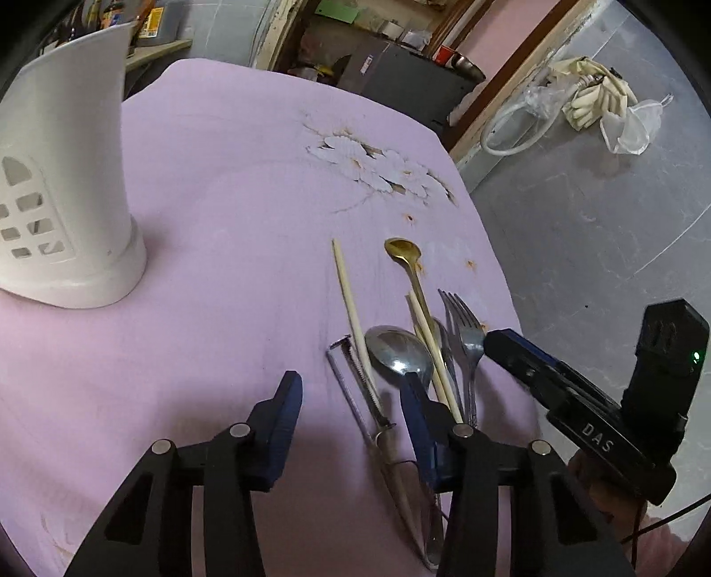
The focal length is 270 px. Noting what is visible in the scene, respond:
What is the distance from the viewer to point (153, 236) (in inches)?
5.14

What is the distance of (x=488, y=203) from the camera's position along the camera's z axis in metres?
0.82

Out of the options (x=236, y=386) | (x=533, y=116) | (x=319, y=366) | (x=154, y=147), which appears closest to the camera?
(x=236, y=386)

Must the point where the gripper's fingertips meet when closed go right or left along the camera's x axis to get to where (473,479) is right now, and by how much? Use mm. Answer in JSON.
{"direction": "right", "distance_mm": 31}

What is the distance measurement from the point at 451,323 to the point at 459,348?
0.02m

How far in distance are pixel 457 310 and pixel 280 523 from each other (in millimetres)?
184

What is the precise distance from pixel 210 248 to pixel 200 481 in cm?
12.5

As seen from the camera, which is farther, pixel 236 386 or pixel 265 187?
pixel 265 187

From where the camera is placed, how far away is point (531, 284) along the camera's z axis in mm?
644

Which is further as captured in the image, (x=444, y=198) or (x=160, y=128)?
(x=444, y=198)

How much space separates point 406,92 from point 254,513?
1.28m

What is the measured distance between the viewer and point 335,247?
0.581 ft

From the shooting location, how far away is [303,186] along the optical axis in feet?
0.64

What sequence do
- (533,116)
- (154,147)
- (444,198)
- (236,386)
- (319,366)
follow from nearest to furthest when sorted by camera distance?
1. (236,386)
2. (319,366)
3. (154,147)
4. (444,198)
5. (533,116)

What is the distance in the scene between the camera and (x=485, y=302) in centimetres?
22.4

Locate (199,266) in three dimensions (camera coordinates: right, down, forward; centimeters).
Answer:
(-8.5, -2.4, 13.5)

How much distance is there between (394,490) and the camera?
0.11 metres

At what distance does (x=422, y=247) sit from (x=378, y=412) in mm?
142

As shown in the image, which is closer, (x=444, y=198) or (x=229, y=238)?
(x=229, y=238)

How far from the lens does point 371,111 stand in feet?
1.15

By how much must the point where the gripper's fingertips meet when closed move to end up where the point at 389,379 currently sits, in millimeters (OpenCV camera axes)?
(21, 4, 18)

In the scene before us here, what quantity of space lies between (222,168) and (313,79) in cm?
162.5

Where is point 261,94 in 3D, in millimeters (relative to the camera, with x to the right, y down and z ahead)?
(-117, -277, 257)

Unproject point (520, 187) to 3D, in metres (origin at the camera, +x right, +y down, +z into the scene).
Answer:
(0.539, -0.390, 0.686)

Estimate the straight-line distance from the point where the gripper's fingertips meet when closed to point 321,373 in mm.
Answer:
16

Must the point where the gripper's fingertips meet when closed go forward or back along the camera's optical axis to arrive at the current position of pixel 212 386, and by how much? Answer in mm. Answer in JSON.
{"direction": "back", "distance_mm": 22}

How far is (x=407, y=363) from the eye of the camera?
0.15 m
